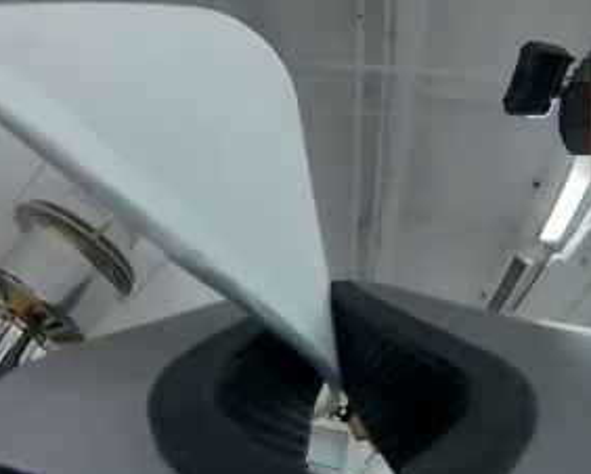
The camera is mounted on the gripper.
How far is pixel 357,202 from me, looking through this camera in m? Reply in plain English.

The distance between the lens and pixel 357,202 is 3.01 meters.

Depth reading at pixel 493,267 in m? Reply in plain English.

The distance from the camera to pixel 493,267 is 3.18 meters.

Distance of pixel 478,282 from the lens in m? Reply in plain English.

The distance between the lens and pixel 478,282 is 3.42 meters.

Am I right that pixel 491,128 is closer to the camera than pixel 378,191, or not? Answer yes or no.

yes

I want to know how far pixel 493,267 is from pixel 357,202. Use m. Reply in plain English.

The straight-line distance between pixel 493,267 and pixel 357,202 is 1.70 meters.

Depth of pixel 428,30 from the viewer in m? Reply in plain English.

Looking through the camera, pixel 428,30 is about 1.69 meters away.

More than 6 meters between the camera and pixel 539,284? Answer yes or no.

no

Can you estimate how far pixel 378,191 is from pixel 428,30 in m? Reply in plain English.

Measured in 3D, the distance from pixel 428,30 to pixel 378,191 is 1.47 meters.

